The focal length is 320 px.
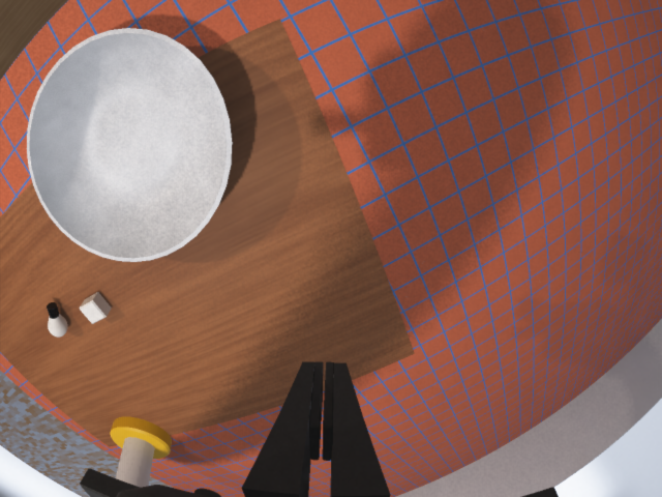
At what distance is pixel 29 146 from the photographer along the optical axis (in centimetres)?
14.3

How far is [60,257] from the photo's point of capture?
0.221m

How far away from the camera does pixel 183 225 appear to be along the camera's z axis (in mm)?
204

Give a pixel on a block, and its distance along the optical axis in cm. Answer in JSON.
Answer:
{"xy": [95, 308], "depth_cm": 23.3}

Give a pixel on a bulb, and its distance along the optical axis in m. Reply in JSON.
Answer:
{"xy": [56, 321], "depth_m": 0.231}

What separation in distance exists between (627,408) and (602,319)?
32.6cm

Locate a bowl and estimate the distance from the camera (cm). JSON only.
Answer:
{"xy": [129, 145], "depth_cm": 19.2}

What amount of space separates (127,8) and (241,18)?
8.5 centimetres

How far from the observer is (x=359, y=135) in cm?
22.3

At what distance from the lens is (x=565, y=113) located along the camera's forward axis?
0.236 m

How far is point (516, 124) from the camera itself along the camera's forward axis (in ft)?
0.775

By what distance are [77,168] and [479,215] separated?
0.337 metres

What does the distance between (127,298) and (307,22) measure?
270 mm

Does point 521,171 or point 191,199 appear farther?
point 521,171

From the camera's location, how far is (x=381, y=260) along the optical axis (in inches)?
10.89

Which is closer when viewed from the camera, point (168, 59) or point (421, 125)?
point (168, 59)

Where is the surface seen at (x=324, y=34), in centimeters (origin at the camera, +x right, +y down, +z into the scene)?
(-0.5, -14.4, 18.5)

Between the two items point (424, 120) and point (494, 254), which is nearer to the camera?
point (424, 120)

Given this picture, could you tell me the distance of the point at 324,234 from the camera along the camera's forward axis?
25.6cm

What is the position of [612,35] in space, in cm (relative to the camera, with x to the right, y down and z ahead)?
(30.4, -23.0, 19.8)
